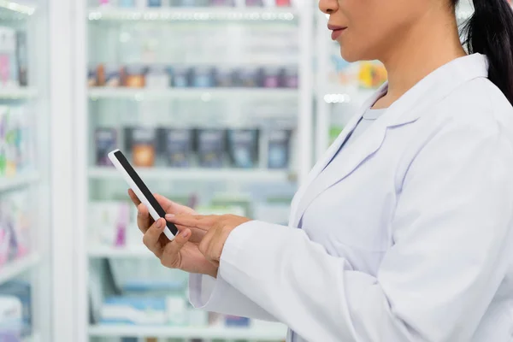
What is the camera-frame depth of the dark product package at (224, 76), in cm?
325.8
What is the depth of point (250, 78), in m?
3.25
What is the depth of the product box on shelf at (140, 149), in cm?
334.2
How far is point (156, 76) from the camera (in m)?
3.27
